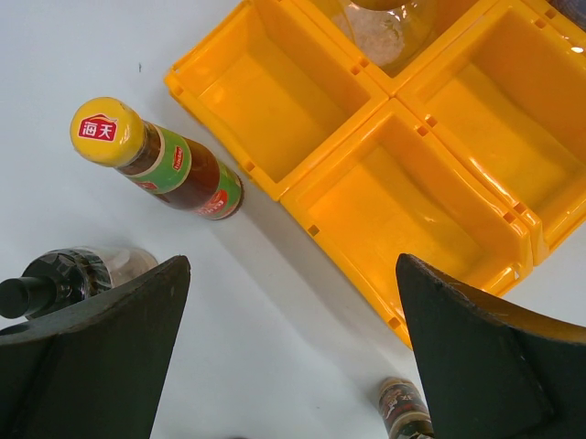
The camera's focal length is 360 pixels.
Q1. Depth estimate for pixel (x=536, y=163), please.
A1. 32.9 cm

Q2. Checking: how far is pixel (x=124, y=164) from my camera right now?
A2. 18.2 cm

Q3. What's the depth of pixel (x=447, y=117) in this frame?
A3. 34.1 cm

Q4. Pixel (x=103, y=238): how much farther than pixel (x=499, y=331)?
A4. 29.0 cm

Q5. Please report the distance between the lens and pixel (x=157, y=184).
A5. 21.6 cm

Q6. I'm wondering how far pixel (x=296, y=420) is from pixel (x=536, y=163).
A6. 32.7 cm

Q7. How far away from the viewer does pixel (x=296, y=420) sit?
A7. 33.0 cm

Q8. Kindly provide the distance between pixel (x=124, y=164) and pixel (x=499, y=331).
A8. 17.7 cm

